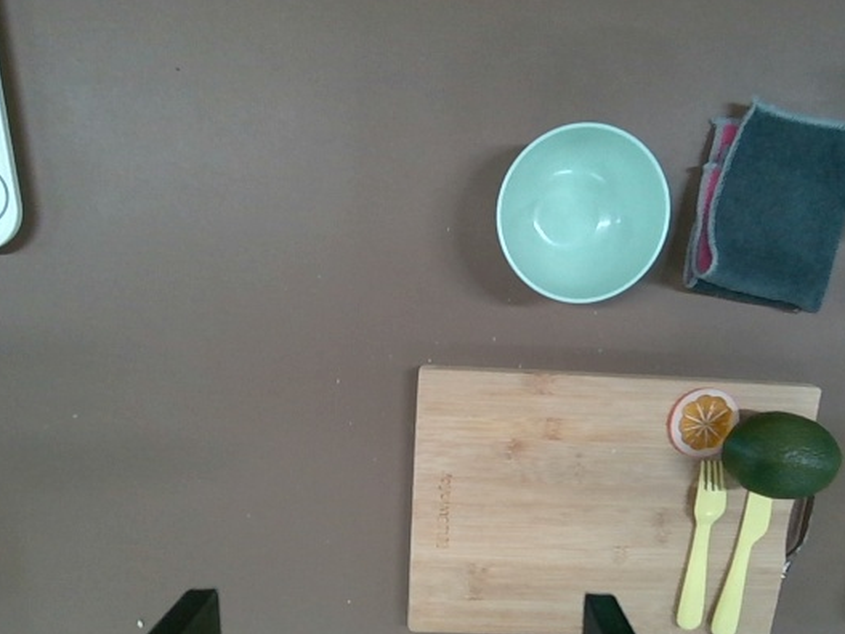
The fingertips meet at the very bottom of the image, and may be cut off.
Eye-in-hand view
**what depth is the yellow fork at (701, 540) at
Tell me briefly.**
Somewhere near 0.526 meters.

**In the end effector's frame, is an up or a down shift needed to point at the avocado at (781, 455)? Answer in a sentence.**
To aim directly at the avocado at (781, 455), the end effector must shift, in its own frame, down.

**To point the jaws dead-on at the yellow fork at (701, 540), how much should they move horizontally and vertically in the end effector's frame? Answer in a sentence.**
It's 0.230 meters right and 0.115 meters down in the gripper's frame.

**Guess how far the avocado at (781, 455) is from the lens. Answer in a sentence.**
That's 0.452 meters.

